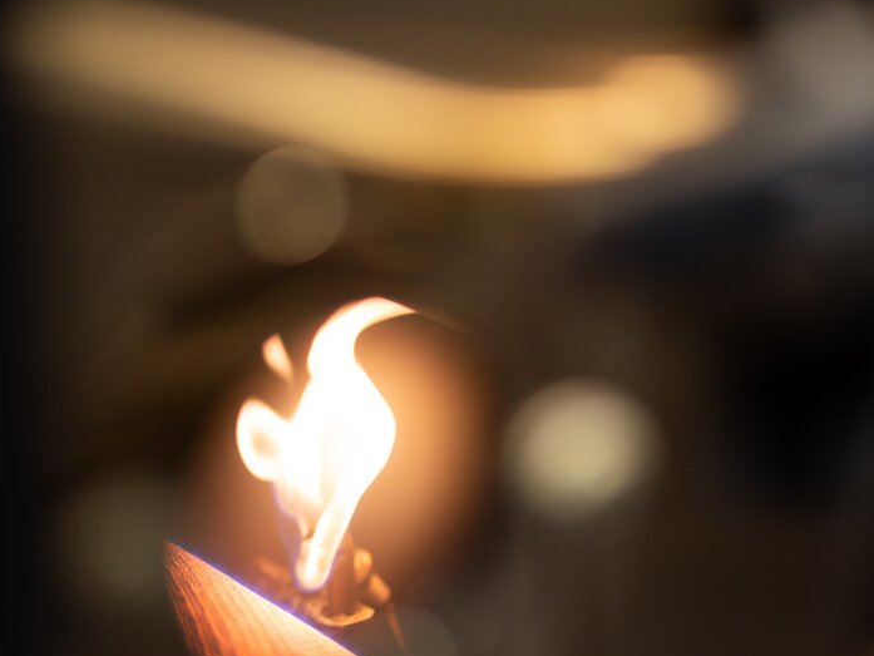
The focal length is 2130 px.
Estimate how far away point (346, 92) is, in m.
0.215
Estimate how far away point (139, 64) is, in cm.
21.2
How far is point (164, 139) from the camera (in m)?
0.215
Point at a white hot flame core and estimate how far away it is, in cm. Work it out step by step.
Location: (322, 437)
Endpoints: (299, 586), (349, 305)
Apparent size = √((349 - 299)² + (586 - 305)²) = 285 px
Physical size ≈ 2.6 cm
Distance from the camera = focal length × physical size / apparent size = 2130 × 2.6 / 285 = 19.4 cm
